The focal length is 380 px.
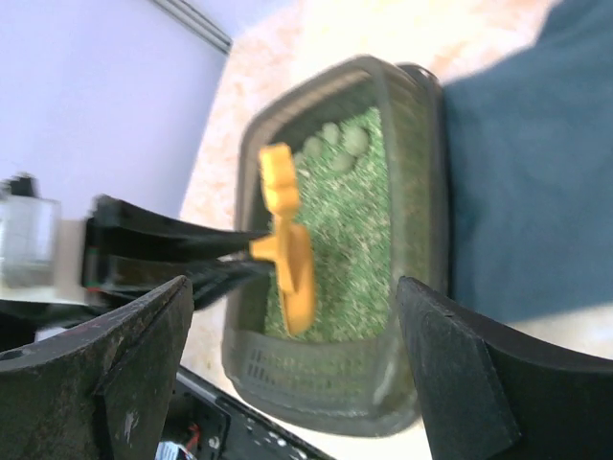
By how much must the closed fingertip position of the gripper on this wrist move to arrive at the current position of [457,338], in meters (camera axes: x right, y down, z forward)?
(0.042, 0.007, -0.054)

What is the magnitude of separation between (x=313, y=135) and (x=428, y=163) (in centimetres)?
21.7

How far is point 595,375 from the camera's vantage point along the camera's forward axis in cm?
5.2

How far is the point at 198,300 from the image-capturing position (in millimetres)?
302

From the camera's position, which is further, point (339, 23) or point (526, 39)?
point (339, 23)

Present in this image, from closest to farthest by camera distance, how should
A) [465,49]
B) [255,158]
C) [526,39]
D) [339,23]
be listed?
1. [526,39]
2. [465,49]
3. [255,158]
4. [339,23]

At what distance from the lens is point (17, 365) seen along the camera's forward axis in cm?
6.6

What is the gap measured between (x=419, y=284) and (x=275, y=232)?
0.148 m

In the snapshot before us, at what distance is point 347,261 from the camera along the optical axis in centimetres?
41.0

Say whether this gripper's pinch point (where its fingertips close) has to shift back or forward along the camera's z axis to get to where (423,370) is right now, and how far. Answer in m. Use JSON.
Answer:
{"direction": "back", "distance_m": 0.029}

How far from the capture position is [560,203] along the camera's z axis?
27.8 centimetres

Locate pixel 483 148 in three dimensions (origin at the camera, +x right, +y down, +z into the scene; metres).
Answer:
(0.156, -0.075, 0.330)

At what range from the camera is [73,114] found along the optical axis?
71.5cm

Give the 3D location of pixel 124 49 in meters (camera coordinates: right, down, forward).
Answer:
(-0.381, -0.383, 0.775)

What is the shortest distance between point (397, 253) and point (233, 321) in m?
0.228

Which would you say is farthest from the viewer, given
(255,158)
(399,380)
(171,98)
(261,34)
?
(171,98)

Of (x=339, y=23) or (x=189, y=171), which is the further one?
(x=189, y=171)

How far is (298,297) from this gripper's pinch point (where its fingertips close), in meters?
0.168

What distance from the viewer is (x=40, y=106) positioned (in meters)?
0.679

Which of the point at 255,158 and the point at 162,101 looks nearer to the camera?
the point at 255,158

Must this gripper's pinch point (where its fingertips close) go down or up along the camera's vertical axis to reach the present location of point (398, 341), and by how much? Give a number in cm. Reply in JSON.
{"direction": "down", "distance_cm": 5.7}

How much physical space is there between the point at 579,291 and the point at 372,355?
0.152m

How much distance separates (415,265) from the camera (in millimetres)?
284

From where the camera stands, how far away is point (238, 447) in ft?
1.538

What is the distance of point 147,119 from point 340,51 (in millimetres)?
467

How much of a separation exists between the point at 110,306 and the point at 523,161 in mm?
328

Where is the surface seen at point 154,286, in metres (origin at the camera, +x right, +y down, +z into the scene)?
(-0.101, 0.035, 0.248)
